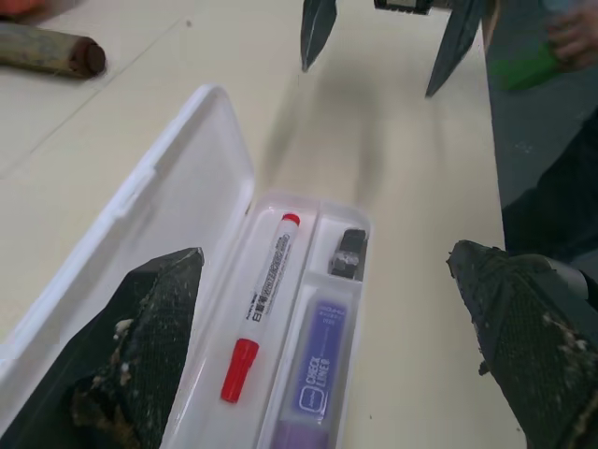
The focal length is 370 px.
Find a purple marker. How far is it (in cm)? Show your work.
Pixel: (306, 418)
Edge pixels: (291, 370), (334, 380)
Size in pixels = √((334 - 291)² + (380 - 370)²) = 44 px
Real size ≈ 2.3 cm
Distance = focal length · real size / size in pixels = 370 · 2.3 / 44 = 19.3 cm
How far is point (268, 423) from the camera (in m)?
0.20
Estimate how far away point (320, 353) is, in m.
0.20
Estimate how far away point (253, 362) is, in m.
0.21
